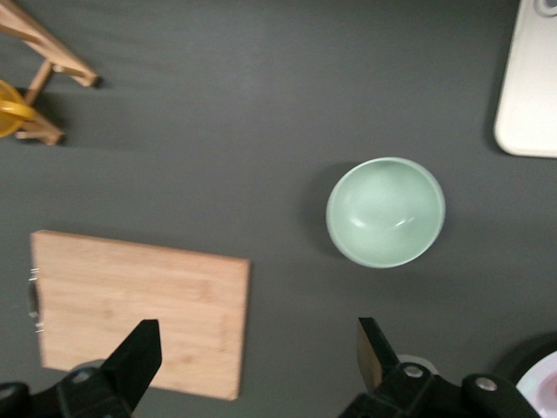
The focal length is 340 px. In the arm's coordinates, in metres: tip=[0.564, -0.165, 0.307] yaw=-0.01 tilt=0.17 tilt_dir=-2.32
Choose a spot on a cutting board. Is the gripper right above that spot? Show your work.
Cutting board: at (99, 285)
Spot straight below the gripper: (299, 209)
Error right in the picture ≈ -0.307 m
Error up in the picture ≈ -0.117 m
Picture right, in the arm's axes = (cos(yaw), sin(yaw)) = (cos(-0.01), sin(-0.01)) = (1.000, -0.010)
Picture up, in the arm's axes = (-sin(yaw), cos(yaw)) = (0.010, 1.000)
Move = error right × picture right + error up × picture up = -0.307 × (1.000, -0.010) + (-0.117) × (0.010, 1.000) = (-0.308, -0.114) m
Goal = tip + move = (0.564, -0.165) + (-0.308, -0.114) = (0.256, -0.279) m
Length of the move = √((-0.308)² + (-0.114)²) = 0.328 m
Lined up (within 0.02 m)? 0.328 ≥ 0.02, so no
